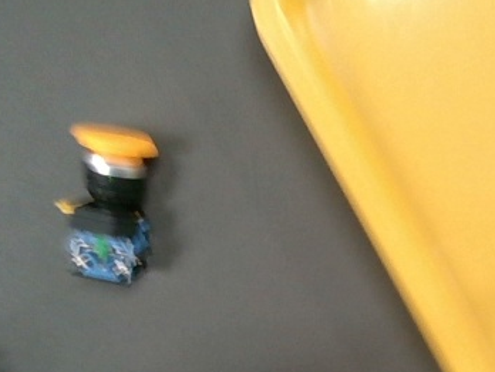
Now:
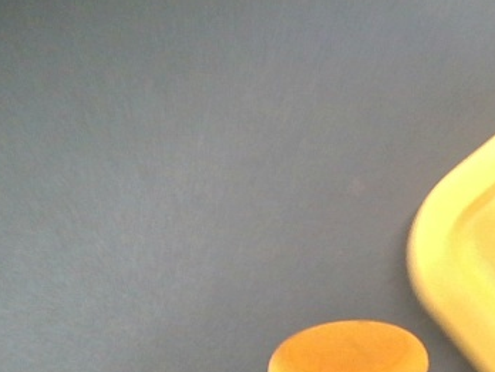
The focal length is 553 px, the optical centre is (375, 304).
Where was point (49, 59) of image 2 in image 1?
out of view
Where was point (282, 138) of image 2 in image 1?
out of view
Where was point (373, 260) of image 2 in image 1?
[224, 10]
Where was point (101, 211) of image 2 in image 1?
out of view
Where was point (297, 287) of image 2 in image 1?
[156, 22]
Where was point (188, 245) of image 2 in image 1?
out of view
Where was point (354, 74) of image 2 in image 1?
out of view
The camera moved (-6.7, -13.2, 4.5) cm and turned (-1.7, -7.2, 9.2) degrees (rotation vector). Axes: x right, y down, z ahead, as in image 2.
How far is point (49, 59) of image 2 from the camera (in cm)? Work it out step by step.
Match in image 1: out of view, so can't triangulate
Depth by eye ≈ 22.2 cm
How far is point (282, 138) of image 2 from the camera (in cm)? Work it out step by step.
Match in image 1: out of view, so can't triangulate
Depth by eye ≈ 23.1 cm
